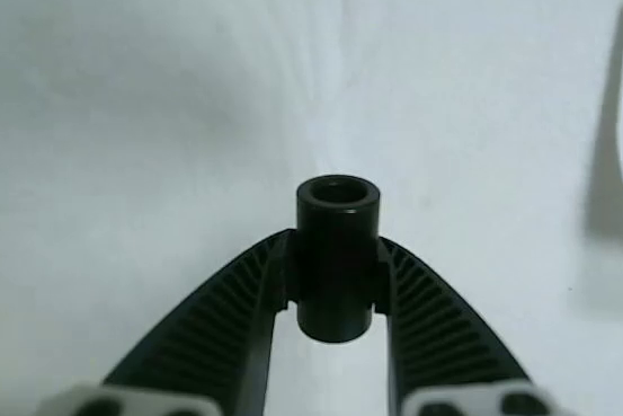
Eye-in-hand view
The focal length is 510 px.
Input: Could you tell me whether the black sleeve would fit into a gap 1 centimeter wide? True or false?
Output: false
Input: Longest side of the black sleeve — how long (centimetres)? Roughly is fine. Reply in plain English.
Output: Around 5 centimeters long.
